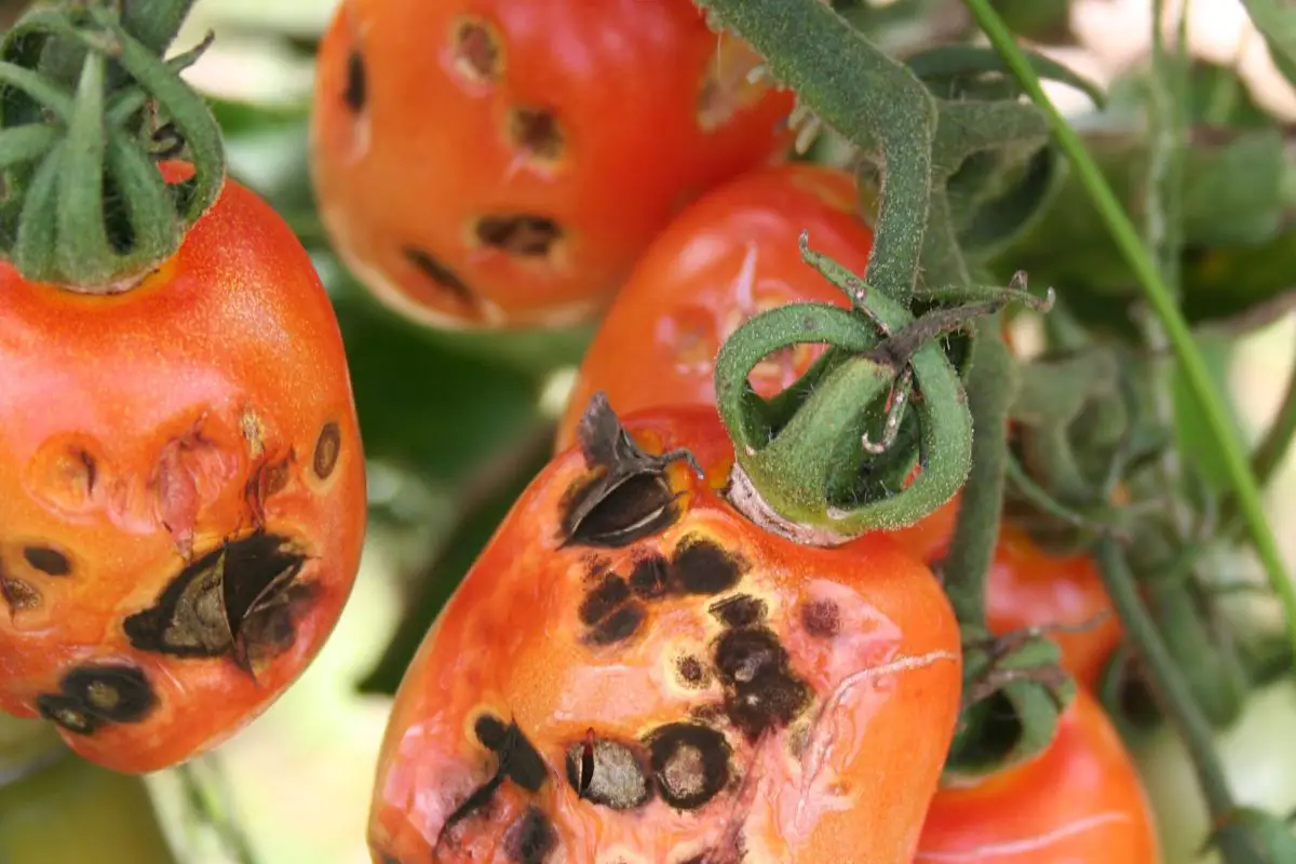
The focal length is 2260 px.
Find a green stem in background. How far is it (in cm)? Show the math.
Pixel: (984, 474)
Opposite edges: (966, 622), (997, 316)
Apparent size = sqrt((997 - 966)^2 + (622 - 316)^2) = 308 px
Actual size ≈ 3.1 cm
Distance from the camera = focal length * actual size / apparent size = 2260 * 3.1 / 308 = 22.7 cm
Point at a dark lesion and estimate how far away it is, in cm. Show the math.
Pixel: (227, 604)
Opposite edges: (131, 644), (305, 565)
Apparent size = sqrt((305 - 131)^2 + (644 - 565)^2) = 191 px
Actual size ≈ 1.8 cm
Distance from the camera = focal length * actual size / apparent size = 2260 * 1.8 / 191 = 21.3 cm
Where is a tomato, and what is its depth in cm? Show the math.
Pixel: (719, 287)
Opposite edges: (558, 430), (851, 176)
Apparent size = sqrt((851 - 558)^2 + (430 - 176)^2) = 388 px
Actual size ≈ 4.2 cm
Distance from the camera = focal length * actual size / apparent size = 2260 * 4.2 / 388 = 24.5 cm
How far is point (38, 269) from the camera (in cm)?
19.2
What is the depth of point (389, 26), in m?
0.26
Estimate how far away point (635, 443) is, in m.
0.21
